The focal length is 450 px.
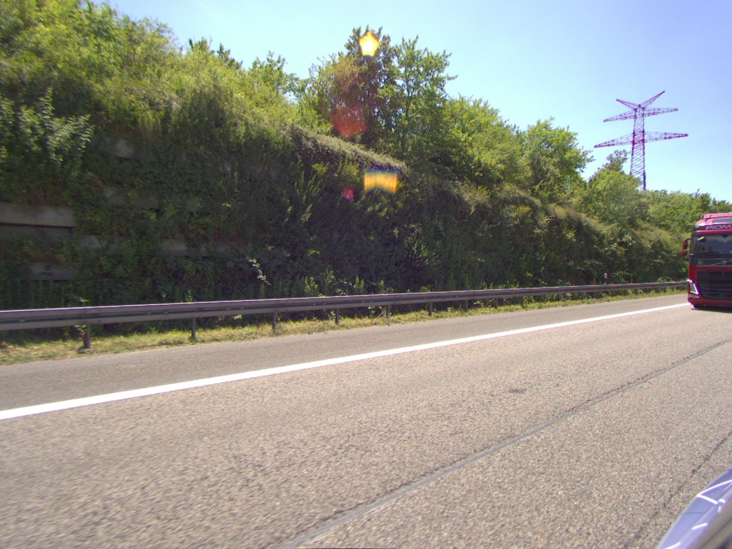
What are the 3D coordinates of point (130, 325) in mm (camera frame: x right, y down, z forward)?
(-5450, 1144, 10294)

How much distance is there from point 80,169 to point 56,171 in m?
0.56

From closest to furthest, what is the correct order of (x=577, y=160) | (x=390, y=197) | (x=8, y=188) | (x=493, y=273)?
1. (x=8, y=188)
2. (x=390, y=197)
3. (x=493, y=273)
4. (x=577, y=160)

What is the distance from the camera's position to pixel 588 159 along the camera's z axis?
41548mm

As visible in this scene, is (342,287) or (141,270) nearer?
(141,270)

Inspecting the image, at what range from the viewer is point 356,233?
16274mm

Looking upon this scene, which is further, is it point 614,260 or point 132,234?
point 614,260

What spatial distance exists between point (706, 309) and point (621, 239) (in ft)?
57.4

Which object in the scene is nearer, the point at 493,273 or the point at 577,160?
the point at 493,273

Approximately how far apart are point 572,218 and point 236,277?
2396 cm

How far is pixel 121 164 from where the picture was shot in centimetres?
1127

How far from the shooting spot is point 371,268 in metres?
16.4

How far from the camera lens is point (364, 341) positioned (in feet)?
30.2

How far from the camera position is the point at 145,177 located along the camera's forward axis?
11711 millimetres

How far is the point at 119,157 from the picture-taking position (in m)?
11.5

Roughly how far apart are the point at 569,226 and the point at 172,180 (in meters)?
24.5

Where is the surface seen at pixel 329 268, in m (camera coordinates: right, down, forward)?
(-1.28, -0.19, 15.48)

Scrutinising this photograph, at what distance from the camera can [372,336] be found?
9801mm

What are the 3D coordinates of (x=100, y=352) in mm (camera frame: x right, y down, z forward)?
(-4525, 1286, 7579)

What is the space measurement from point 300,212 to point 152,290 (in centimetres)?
513

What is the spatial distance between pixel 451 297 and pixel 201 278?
7.90 m

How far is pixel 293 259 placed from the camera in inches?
583

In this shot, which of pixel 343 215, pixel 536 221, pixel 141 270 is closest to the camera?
pixel 141 270
